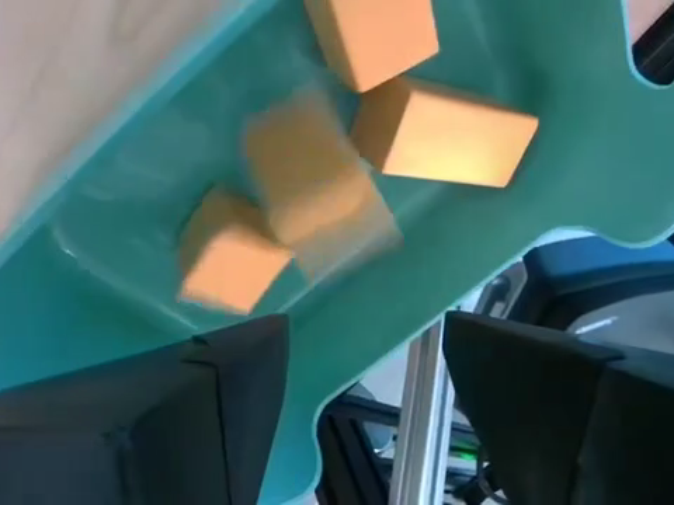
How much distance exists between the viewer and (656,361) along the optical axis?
6.5cm

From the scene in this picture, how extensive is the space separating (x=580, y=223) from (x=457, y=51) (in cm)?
8.0

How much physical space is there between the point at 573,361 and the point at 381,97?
0.374 ft

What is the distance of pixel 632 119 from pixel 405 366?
14.9 centimetres

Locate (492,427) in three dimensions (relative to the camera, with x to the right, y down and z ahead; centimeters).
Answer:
(3.0, 3.4, 8.8)

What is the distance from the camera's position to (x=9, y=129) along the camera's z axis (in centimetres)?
13.0

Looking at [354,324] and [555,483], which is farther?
[354,324]

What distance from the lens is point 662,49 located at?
0.21 meters

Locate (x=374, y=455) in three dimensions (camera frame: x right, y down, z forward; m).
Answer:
(0.019, 0.107, 0.238)

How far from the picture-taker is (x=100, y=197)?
0.16 meters

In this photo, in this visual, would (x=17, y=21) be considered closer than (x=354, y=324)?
Yes

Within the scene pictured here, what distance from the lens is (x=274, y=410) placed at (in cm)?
9.1

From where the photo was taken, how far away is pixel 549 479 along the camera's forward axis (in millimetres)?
75

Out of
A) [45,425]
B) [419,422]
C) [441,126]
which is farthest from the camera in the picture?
[419,422]

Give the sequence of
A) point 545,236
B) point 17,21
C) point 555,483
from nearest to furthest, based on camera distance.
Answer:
point 555,483, point 17,21, point 545,236

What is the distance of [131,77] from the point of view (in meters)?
0.14

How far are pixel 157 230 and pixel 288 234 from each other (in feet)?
0.17

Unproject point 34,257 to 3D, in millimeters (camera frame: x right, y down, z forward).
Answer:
(-104, 2, 151)

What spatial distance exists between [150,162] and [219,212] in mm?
29

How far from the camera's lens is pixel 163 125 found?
0.15m

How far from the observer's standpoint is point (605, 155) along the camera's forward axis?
17.0 centimetres

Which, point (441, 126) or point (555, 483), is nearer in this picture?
point (555, 483)
